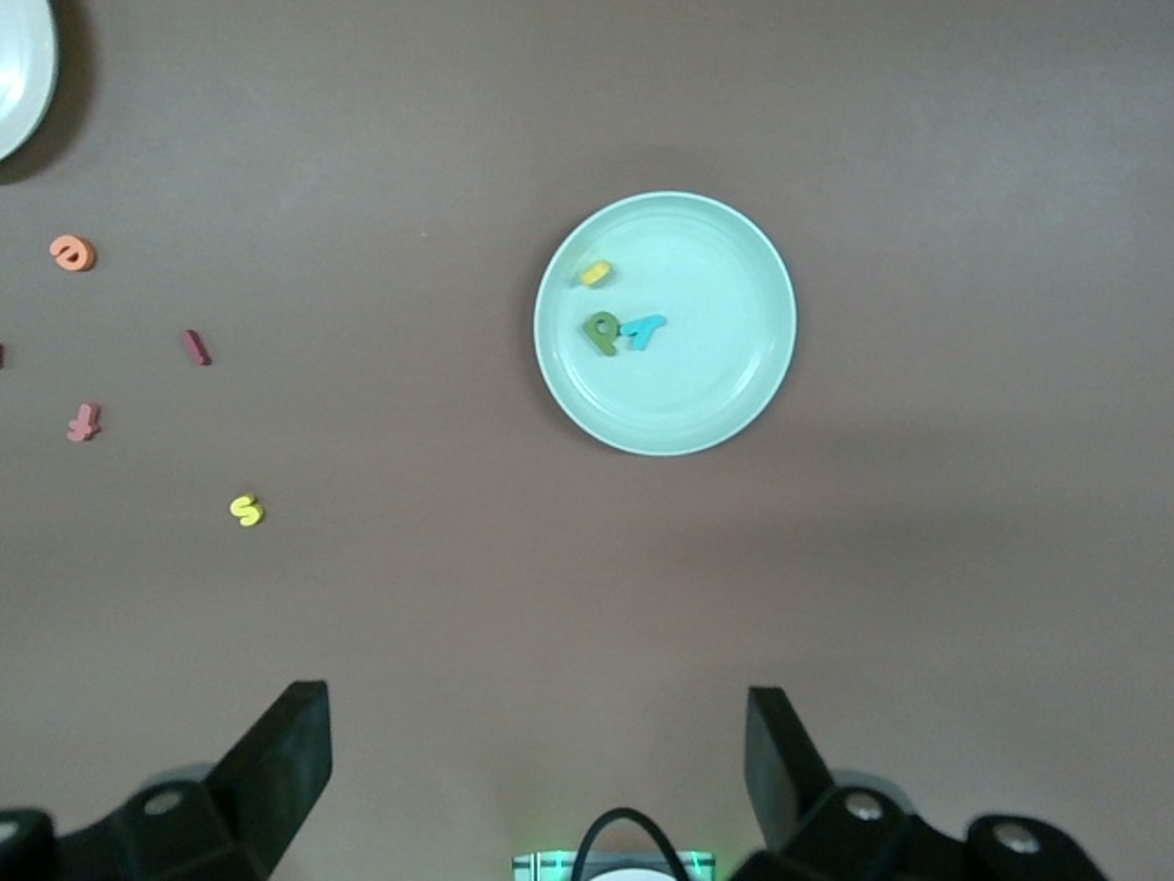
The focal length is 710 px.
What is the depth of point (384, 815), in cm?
66.8
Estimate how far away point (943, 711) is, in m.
0.650
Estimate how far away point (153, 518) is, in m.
0.593
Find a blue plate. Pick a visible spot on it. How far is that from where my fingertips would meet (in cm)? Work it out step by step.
Where the fingertips would meet: at (544, 701), depth ≈ 16.4 cm
Blue plate: at (690, 261), depth ≈ 54.4 cm
Ahead = object depth − fingertip depth = 54.4 − 16.4 = 38.0 cm
Right of the fingertips ≈ 8.7 cm
Down from the fingertips ≈ -19.9 cm
Straight-line distance = √(ahead² + right² + down²) = √(38.0² + 8.7² + (-19.9)²) = 43.8 cm
